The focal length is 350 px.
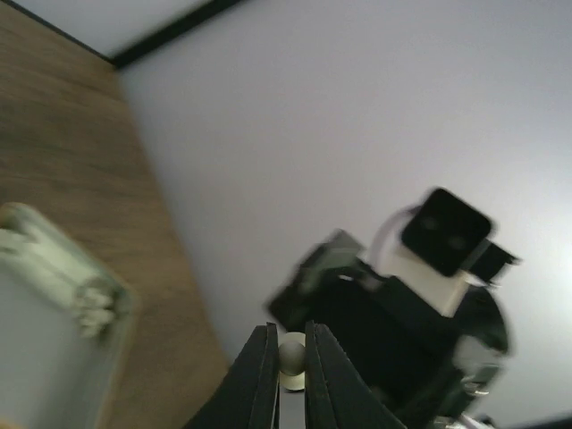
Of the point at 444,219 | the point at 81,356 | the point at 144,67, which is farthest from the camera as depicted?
the point at 144,67

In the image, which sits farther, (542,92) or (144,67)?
(144,67)

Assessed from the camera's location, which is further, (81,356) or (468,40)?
(468,40)

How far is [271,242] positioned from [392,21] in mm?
505

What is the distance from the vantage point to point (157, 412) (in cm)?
47.6

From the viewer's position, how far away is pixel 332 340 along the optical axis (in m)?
0.079

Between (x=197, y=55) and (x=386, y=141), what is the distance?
1.470ft

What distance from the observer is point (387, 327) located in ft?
0.643

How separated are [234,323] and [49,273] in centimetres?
41.8

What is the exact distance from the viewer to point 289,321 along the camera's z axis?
0.177m

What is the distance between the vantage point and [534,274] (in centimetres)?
63.8

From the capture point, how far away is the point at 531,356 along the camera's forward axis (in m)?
0.637

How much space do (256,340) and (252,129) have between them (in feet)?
2.293

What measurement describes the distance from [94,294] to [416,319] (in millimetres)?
398

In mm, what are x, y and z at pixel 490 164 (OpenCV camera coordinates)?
(377, -99, 652)

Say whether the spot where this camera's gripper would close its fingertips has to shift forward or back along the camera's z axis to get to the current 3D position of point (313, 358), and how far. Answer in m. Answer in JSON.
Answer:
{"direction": "back", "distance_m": 0.022}

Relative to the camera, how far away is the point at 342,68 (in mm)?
704

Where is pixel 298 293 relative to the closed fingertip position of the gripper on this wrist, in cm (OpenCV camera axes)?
(0.3, -0.2, 5.4)

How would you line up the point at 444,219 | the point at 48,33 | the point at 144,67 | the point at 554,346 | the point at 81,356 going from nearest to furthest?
the point at 444,219 < the point at 81,356 < the point at 48,33 < the point at 554,346 < the point at 144,67

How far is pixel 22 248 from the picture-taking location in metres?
0.376

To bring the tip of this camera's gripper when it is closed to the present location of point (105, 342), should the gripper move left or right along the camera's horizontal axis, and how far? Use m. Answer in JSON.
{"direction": "left", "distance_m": 0.221}

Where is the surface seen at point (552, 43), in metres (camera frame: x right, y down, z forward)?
(0.479, -0.317, 0.631)

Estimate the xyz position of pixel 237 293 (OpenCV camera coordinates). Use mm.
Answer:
(-112, 163, 750)

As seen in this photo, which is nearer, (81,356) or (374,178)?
(81,356)

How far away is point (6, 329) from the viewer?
13.32 inches

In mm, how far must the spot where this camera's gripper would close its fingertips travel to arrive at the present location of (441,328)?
121

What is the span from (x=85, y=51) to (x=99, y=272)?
48.2 cm
